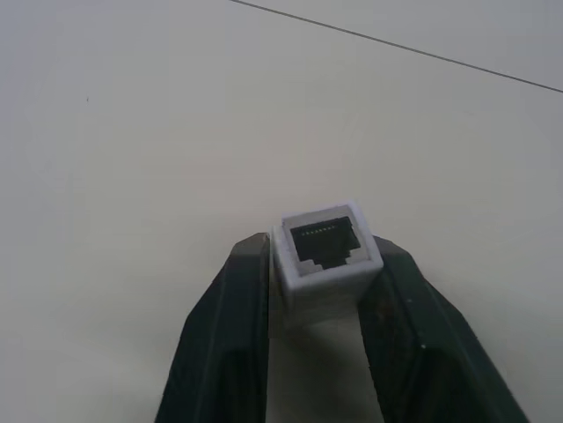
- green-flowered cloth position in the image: Not found.
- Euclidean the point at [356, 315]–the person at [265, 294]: Not in frame.
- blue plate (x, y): No blue plate in this image.
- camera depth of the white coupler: 3.0 inches.
